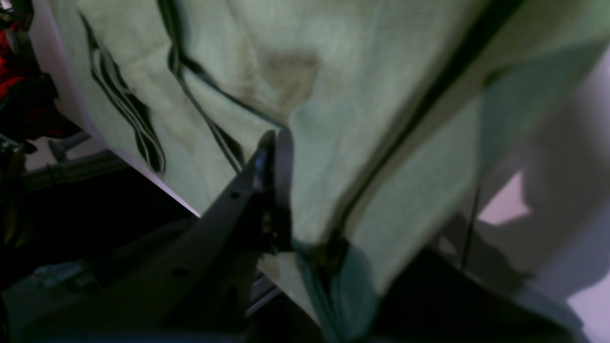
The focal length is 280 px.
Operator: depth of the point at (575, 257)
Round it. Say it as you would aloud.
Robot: Seven centimetres
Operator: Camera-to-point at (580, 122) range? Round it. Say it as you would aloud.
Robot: Six centimetres
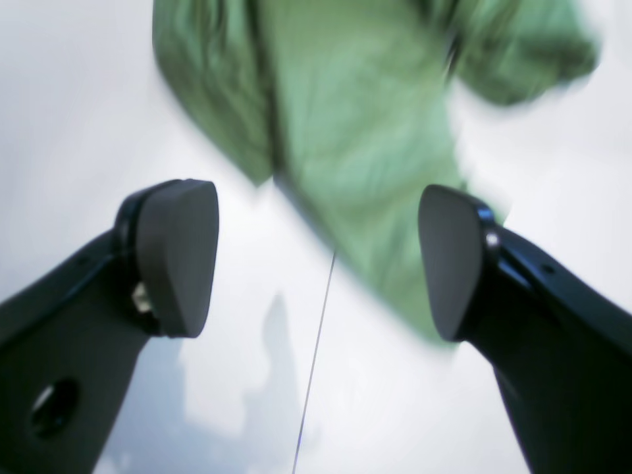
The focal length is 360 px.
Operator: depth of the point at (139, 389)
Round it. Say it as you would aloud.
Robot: Twenty-four centimetres
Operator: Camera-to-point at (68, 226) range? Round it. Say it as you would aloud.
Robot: Twenty-four centimetres
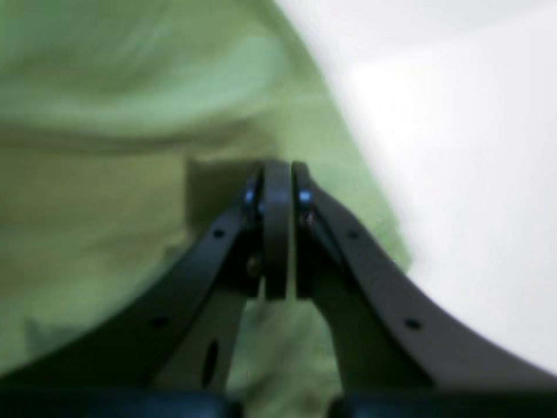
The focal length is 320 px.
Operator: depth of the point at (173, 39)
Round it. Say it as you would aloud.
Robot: Twelve centimetres
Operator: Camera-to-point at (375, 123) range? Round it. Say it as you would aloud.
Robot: Fifteen centimetres
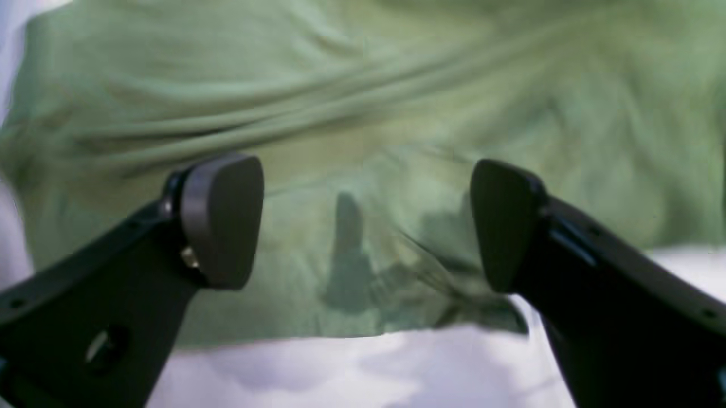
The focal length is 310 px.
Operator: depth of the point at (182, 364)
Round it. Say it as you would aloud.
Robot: Thirty-two centimetres
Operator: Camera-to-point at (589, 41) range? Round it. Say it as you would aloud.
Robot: Twenty-one centimetres
